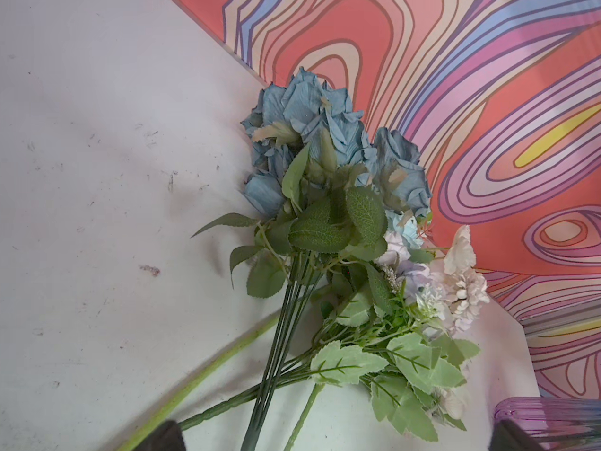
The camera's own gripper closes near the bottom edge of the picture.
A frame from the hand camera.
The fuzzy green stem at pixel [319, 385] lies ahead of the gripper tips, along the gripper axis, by 14.1 centimetres.
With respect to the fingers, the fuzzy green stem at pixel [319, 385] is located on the left.
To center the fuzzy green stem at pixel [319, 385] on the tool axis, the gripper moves 1.2 centimetres left and 12.8 centimetres down.
